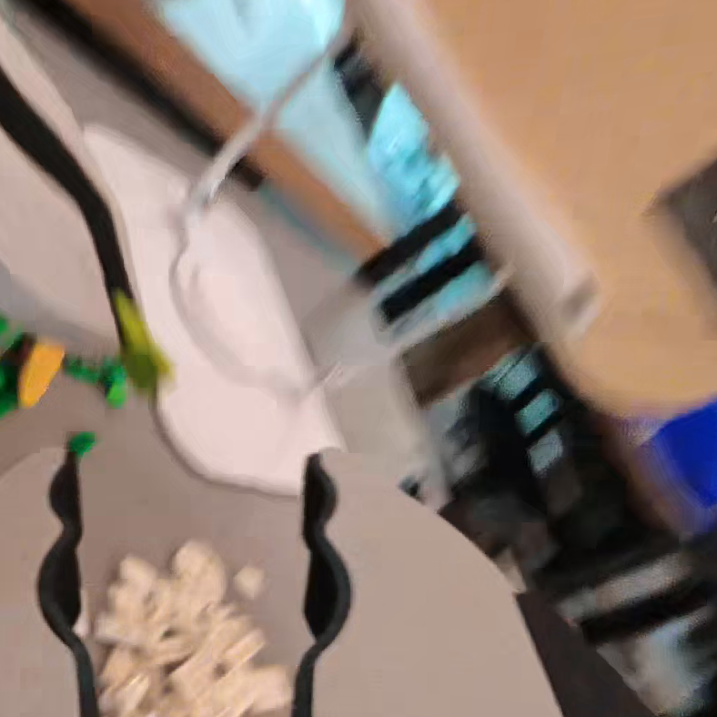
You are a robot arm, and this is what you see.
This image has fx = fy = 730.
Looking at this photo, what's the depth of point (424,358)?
119.7 in
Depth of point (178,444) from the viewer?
13.1 in
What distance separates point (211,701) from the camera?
9.7 in
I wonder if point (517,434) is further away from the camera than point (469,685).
yes
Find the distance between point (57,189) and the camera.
4.5 in
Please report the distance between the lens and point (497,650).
3.3 in
